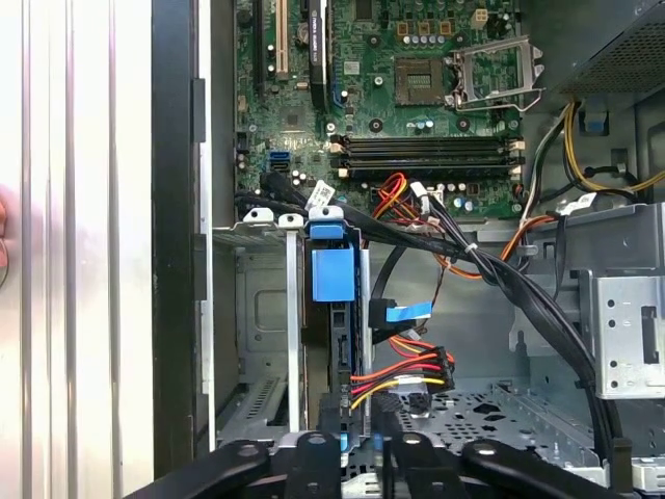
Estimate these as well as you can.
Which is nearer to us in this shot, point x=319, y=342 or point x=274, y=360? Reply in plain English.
Point x=319, y=342.
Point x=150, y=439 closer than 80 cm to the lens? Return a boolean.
True
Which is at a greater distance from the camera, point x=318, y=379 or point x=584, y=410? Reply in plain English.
The more distant is point x=584, y=410.
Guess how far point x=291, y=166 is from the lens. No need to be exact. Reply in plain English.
35 cm from the camera.
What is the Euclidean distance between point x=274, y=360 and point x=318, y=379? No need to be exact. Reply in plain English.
Straight line: 16 cm.
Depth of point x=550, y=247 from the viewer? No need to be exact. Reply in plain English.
Estimated at 31 cm.
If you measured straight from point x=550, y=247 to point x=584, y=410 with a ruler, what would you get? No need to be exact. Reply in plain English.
About 11 cm.
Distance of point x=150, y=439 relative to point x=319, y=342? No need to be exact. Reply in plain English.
Around 25 cm.
